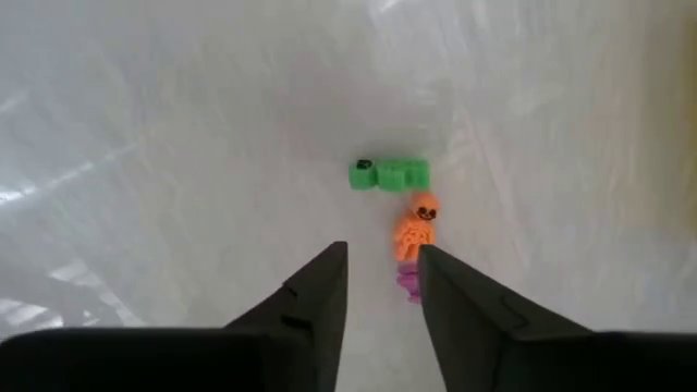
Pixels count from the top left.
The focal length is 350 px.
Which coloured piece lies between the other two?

The orange one

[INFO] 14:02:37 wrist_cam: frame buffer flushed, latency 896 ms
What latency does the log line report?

896 ms

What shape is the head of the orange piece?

It is rounded, like a small ball.

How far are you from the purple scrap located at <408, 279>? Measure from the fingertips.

7.1 cm

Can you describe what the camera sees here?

A dark two-fingered gripper reaches over a pale, shiny surface. Near its fingertips are a few small, brightly coloured toy-like pieces in green, orange and purple. A blurry tan area shows at the right edge.

